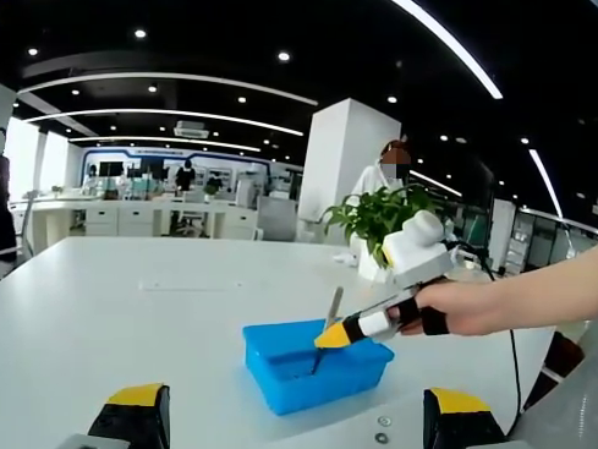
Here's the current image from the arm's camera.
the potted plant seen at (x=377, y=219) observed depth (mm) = 762
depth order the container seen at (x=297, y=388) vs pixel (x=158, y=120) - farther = pixel (x=158, y=120)
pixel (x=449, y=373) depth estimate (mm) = 319
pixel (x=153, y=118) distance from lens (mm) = 4369
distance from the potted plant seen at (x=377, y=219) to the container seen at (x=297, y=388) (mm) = 619
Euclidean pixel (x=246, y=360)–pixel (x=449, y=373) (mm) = 328
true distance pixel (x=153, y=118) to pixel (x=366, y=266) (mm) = 5319
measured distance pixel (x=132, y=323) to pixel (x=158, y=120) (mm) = 5484
